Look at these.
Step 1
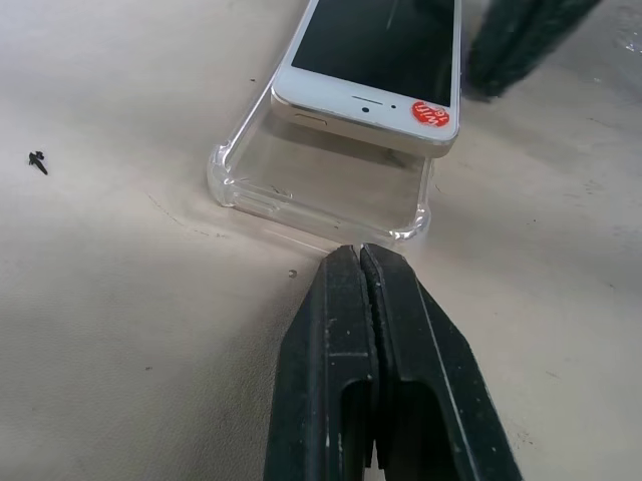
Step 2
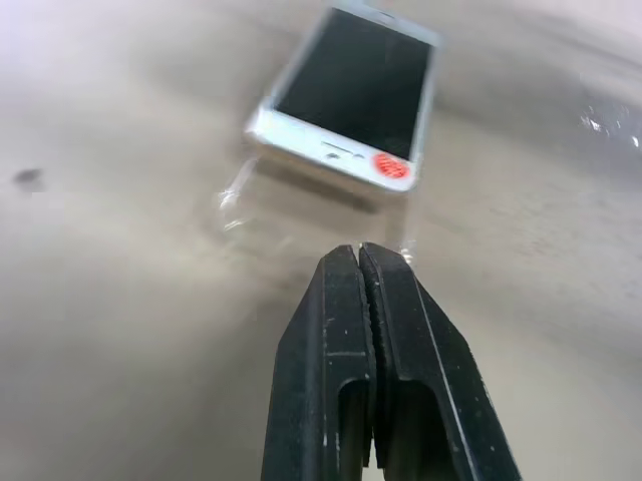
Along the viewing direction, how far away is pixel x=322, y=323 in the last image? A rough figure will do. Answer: I'd estimate 7 cm.
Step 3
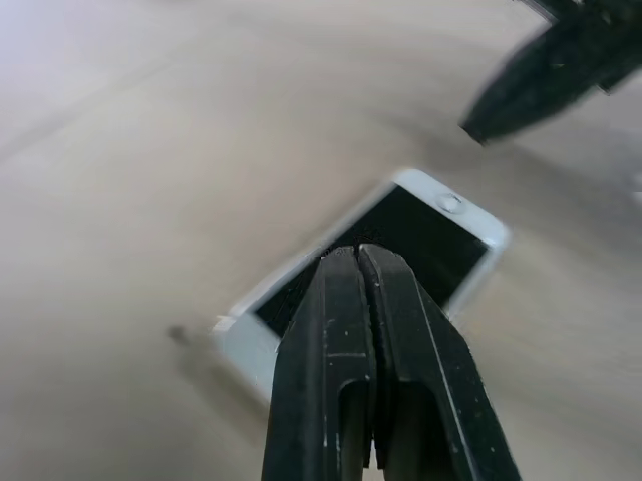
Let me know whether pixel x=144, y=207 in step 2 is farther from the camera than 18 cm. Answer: Nope.
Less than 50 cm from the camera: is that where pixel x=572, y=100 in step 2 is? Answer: Yep.
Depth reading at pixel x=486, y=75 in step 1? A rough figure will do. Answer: 14 cm from the camera.
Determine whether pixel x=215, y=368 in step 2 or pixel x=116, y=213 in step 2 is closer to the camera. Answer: Pixel x=215, y=368 in step 2 is nearer the lens.
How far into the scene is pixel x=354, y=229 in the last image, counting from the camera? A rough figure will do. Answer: The camera is 17 cm from pixel x=354, y=229 in the last image.
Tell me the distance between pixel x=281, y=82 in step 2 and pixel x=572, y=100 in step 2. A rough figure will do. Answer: Close to 17 cm.
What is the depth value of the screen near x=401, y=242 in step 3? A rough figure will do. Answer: Close to 17 cm.
